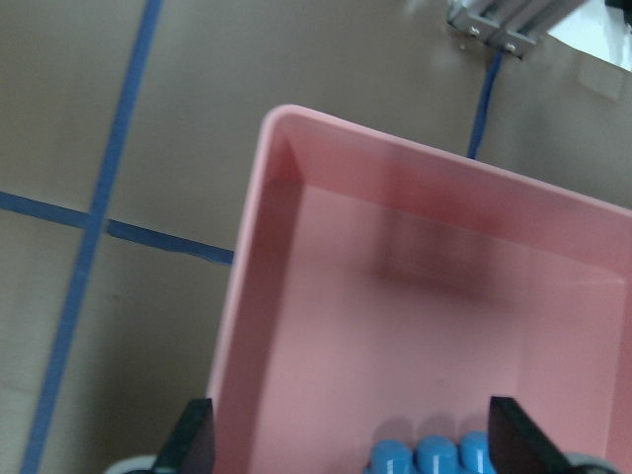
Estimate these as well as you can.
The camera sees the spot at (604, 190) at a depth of 374 mm.
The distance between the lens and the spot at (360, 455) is 312 mm.
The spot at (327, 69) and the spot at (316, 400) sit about 232 mm from each other.
